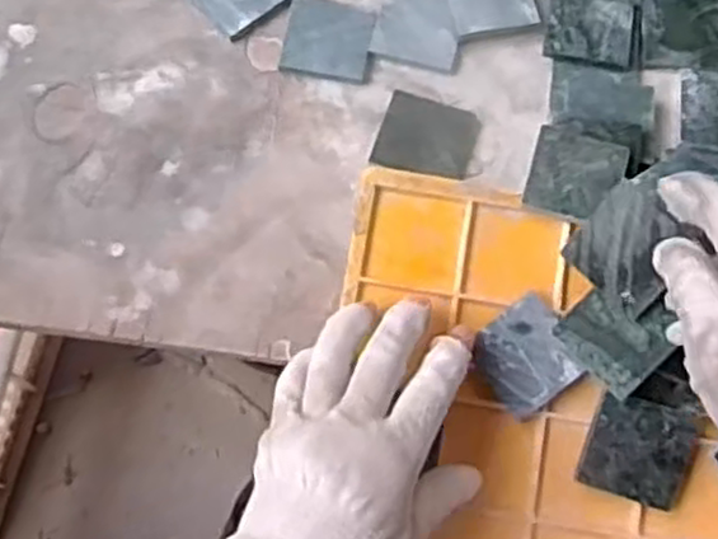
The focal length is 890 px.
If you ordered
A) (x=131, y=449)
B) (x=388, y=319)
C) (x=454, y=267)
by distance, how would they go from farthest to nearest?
(x=131, y=449)
(x=454, y=267)
(x=388, y=319)

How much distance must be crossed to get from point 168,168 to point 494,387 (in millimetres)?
214

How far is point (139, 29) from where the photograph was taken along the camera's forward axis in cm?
52.2

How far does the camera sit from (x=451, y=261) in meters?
0.47

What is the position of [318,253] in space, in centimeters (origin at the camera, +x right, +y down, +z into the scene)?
(-2.2, -0.9, 48.3)

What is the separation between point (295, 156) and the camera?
1.636ft

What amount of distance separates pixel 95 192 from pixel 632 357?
29.6 cm

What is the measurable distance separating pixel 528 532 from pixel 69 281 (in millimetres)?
272

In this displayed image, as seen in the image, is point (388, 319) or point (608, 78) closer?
point (388, 319)

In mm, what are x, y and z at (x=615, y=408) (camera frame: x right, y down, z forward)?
(125, 68, 432)

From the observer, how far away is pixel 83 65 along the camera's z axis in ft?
1.68

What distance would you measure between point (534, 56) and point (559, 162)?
0.08 meters

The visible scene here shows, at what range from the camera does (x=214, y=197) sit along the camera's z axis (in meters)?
0.49

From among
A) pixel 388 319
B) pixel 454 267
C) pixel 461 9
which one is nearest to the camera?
pixel 388 319

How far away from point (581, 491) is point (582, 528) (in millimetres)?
18

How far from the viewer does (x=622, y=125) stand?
1.576 ft

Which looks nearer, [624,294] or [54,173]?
[624,294]

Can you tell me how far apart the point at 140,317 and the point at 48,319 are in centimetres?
4.9

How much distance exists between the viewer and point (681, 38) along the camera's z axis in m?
0.52

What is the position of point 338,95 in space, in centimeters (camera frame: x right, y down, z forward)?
(-1.2, -9.9, 51.1)

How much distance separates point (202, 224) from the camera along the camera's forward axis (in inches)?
19.17

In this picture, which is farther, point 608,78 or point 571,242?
point 608,78

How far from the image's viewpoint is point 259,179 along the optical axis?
0.49 meters
